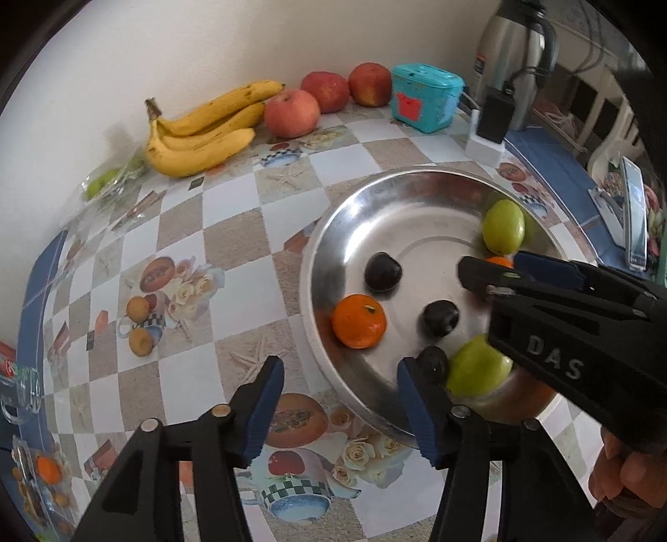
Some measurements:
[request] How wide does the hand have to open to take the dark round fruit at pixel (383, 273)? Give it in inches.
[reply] 1.0 in.
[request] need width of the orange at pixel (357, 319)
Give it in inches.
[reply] 1.4 in.
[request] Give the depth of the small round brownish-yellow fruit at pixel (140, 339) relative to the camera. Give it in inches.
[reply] 6.9 in.
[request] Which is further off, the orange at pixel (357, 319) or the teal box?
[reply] The teal box.
